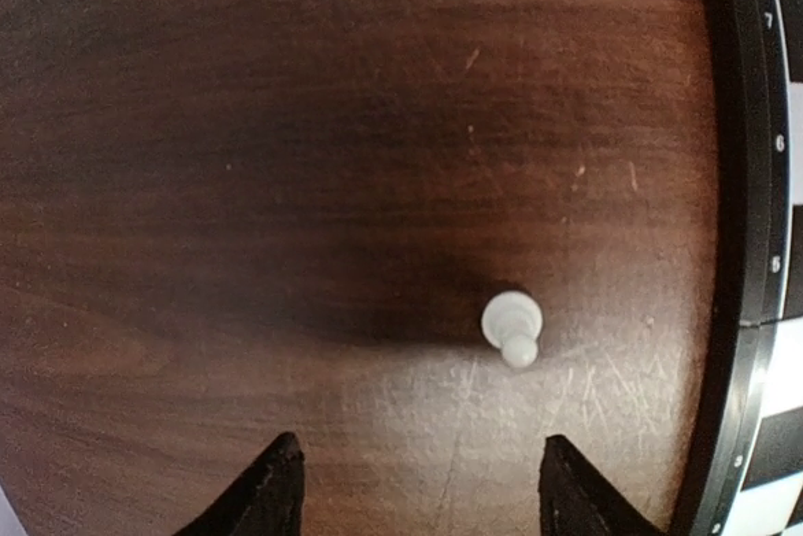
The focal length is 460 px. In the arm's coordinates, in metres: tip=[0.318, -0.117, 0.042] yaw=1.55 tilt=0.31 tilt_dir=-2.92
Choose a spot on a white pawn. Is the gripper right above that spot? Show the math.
White pawn: at (513, 315)
Where the gripper would land: (431, 389)
Error right in the image ≈ 0.020 m
Error up in the image ≈ 0.025 m
Image right, in the arm's axes = (cos(yaw), sin(yaw)) = (cos(1.55), sin(1.55)) = (0.021, 1.000)
Image up, in the arm's axes = (-sin(yaw), cos(yaw)) = (-1.000, 0.021)
Move = error right × image right + error up × image up = 0.020 × (0.021, 1.000) + 0.025 × (-1.000, 0.021) = (-0.025, 0.021) m
New position = tip + move = (0.318, -0.117) + (-0.025, 0.021) = (0.293, -0.096) m
Length of the move = √((-0.025)² + 0.021²) = 0.033 m
Lined up (within 0.02 m)? 0.033 ≥ 0.02, so no
